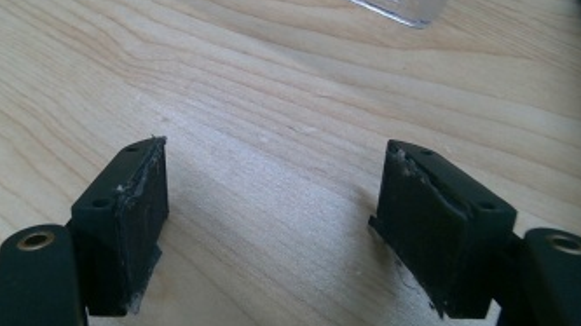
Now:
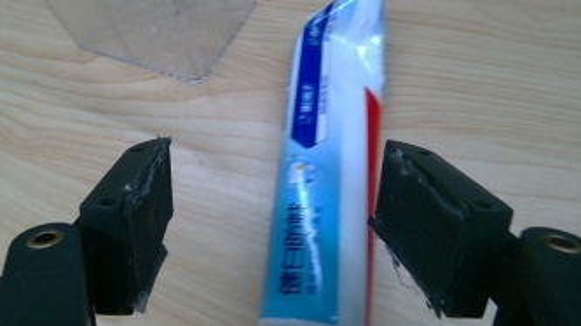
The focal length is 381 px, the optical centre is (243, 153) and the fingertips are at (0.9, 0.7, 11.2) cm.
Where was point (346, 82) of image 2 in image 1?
out of view
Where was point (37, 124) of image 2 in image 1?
[158, 37]
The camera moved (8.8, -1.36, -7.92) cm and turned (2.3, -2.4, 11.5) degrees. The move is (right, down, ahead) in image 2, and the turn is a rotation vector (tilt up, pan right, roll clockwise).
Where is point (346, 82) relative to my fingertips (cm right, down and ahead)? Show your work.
Same point in image 1: out of view, so can't triangulate
Estimated depth ≈ 16.8 cm
Right of the camera = (x - centre x) * depth / focal length = (346 - 243) * 16.8 / 381 = 4.5 cm
Down from the camera = (y - centre y) * depth / focal length = (82 - 153) * 16.8 / 381 = -3.1 cm
From the fingertips = (right, down, depth) - fingertips = (4.5, -3.1, 16.8) - (0.9, 0.7, 11.2) = (3.6, -3.8, 5.6) cm
Between the fingers? no
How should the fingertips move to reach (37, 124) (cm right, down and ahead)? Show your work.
Same point in image 1: (158, 37)
Lens distortion: small
Corrected for the turn = (158, 37) rotated by (-2.3, 2.4, -11.5) degrees = (156, 72)
Disparity in x = 156 - 37 = 119 px
Pixels from centre = 156 - 243 = -87 px
Depth = (focal length * move right - pixels from centre * move ahead) / disparity = (381 * 8.8 - (-87) * (-7.92)) / 119 = (3352.8 - 689.04) / 119 = 2663.76 / 119 = 22.4 cm
Right of the camera = (x - centre x) * depth / focal length = (37 - 243) * 22.4 / 381 = -12.1 cm
Down from the camera = (y - centre y) * depth / focal length = (124 - 153) * 22.4 / 381 = -1.7 cm
From the fingertips = (right, down, depth) - fingertips = (-12.1, -1.7, 22.4) - (0.9, 0.7, 11.2) = (-13.0, -2.4, 11.2) cm
Between the fingers? no
